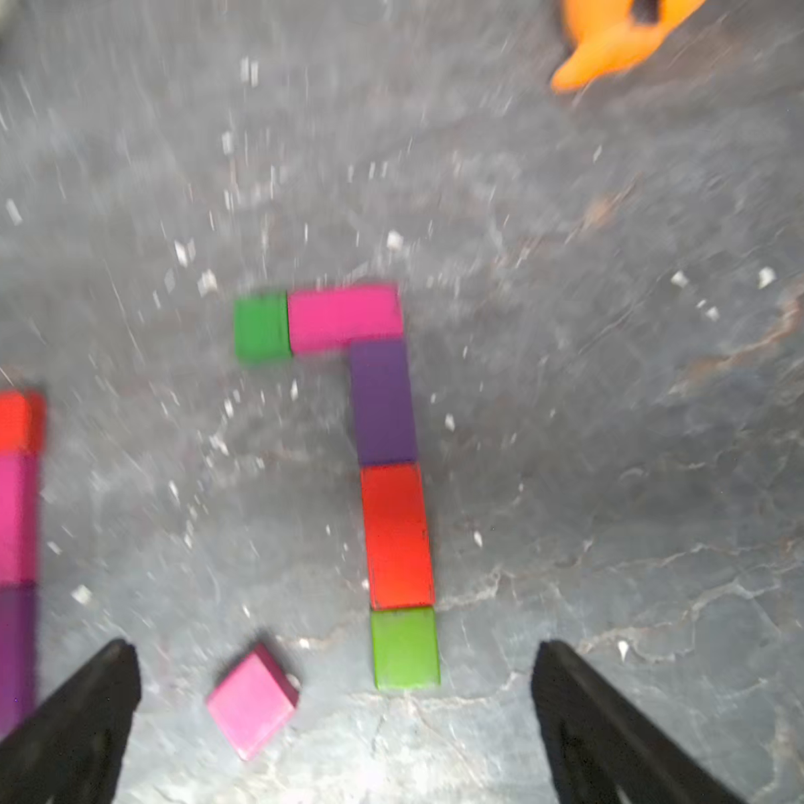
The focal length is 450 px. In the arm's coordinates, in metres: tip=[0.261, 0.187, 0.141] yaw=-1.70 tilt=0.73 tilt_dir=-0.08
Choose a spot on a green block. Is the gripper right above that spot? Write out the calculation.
Green block: at (405, 640)
Spot straight below the gripper: (357, 587)
Gap right in the picture ≈ 0.022 m
Gap up in the picture ≈ -0.019 m
Picture right, in the arm's axes = (cos(yaw), sin(yaw)) = (cos(-1.70), sin(-1.70)) = (-0.129, -0.992)
Picture up, in the arm's axes = (-sin(yaw), cos(yaw)) = (0.992, -0.129)
Move = gap right · picture right + gap up · picture up = 0.022 · (-0.129, -0.992) + (-0.019) · (0.992, -0.129) = (-0.022, -0.019) m
Target = tip + move = (0.261, 0.187) + (-0.022, -0.019) = (0.239, 0.168) m
Distance to move = √((-0.022)² + (-0.019)²) = 0.029 m
Lined up (within 0.02 m)? 0.029 ≥ 0.02, so no
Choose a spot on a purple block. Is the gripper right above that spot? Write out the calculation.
Purple block: at (378, 358)
Spot straight below the gripper: (357, 587)
Gap right in the picture ≈ 0.010 m
Gap up in the picture ≈ 0.106 m
Picture right, in the arm's axes = (cos(yaw), sin(yaw)) = (cos(-1.70), sin(-1.70)) = (-0.129, -0.992)
Picture up, in the arm's axes = (-sin(yaw), cos(yaw)) = (0.992, -0.129)
Move = gap right · picture right + gap up · picture up = 0.010 · (-0.129, -0.992) + 0.106 · (0.992, -0.129) = (0.104, -0.024) m
Target = tip + move = (0.261, 0.187) + (0.104, -0.024) = (0.365, 0.163) m
Distance to move = √(0.104² + (-0.024)²) = 0.107 m
Lined up (within 0.02 m)? 0.107 ≥ 0.02, so no
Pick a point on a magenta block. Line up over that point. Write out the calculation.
Magenta block: at (253, 699)
Spot straight below the gripper: (357, 587)
Gap right in the picture ≈ -0.046 m
Gap up in the picture ≈ -0.043 m
Picture right, in the arm's axes = (cos(yaw), sin(yaw)) = (cos(-1.70), sin(-1.70)) = (-0.129, -0.992)
Picture up, in the arm's axes = (-sin(yaw), cos(yaw)) = (0.992, -0.129)
Move = gap right · picture right + gap up · picture up = -0.046 · (-0.129, -0.992) + (-0.043) · (0.992, -0.129) = (-0.037, 0.051) m
Target = tip + move = (0.261, 0.187) + (-0.037, 0.051) = (0.224, 0.238) m
Distance to move = √((-0.037)² + 0.051²) = 0.063 m
Lined up to begin with (within 0.02 m)? 0.063 ≥ 0.02, so no
